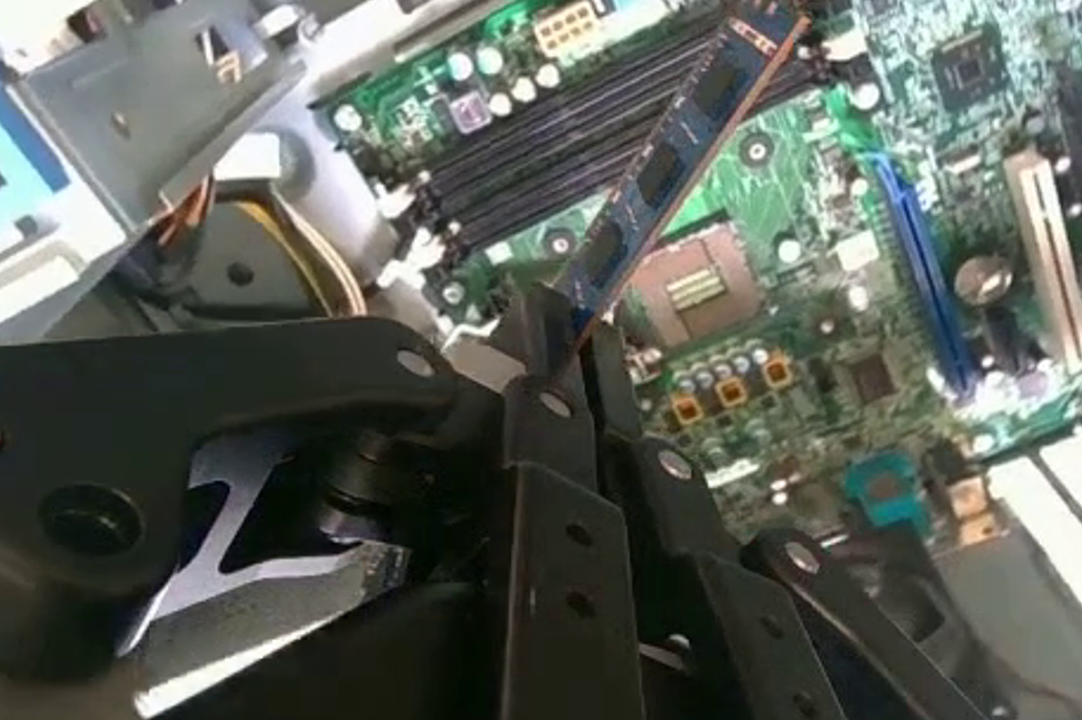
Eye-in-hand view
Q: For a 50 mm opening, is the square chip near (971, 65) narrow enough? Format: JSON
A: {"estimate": true}
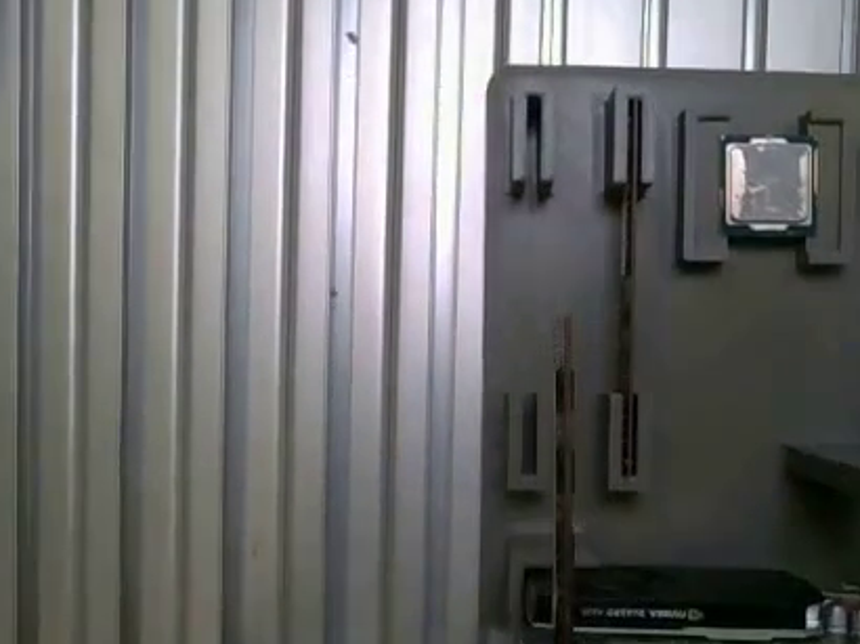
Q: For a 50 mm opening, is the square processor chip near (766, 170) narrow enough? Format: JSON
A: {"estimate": true}
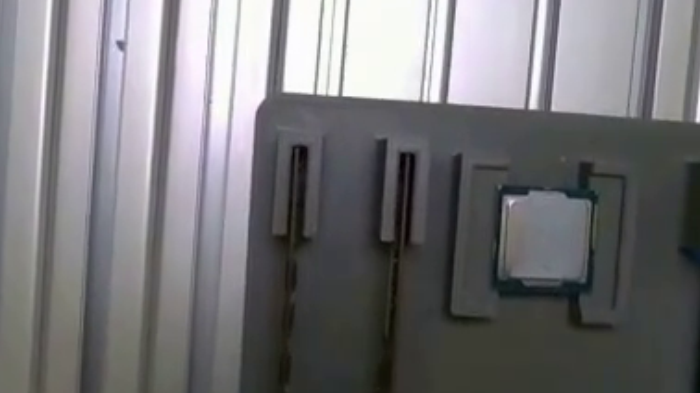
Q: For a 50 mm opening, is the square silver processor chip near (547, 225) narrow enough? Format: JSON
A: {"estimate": true}
